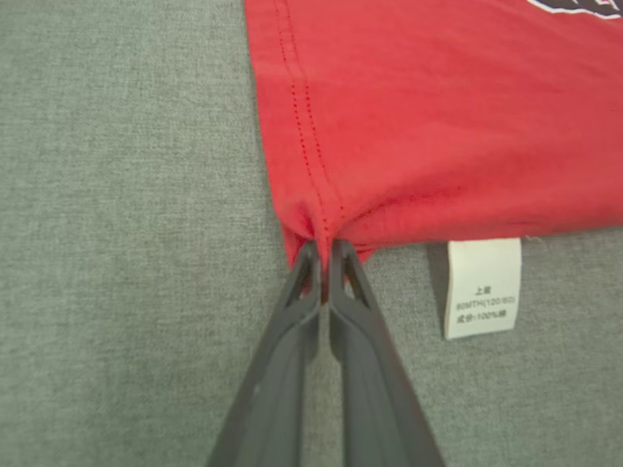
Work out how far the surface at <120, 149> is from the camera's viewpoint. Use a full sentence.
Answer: The depth of the surface at <120, 149> is 116mm.
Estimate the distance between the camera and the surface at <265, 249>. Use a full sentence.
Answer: The surface at <265, 249> appears at a camera distance of 113mm.
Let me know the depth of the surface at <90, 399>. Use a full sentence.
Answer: The estimated depth of the surface at <90, 399> from the camera is 98mm.
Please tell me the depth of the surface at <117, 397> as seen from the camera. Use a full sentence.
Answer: Seen from the camera, the surface at <117, 397> lies at a depth of 99mm.
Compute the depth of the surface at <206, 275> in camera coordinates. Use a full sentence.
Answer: The surface at <206, 275> appears at a camera distance of 109mm.
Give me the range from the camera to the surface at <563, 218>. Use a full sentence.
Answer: In this image, the depth of the surface at <563, 218> is roughly 128mm.
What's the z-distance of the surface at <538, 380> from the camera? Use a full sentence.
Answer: The distance from the camera to the surface at <538, 380> is 117mm.
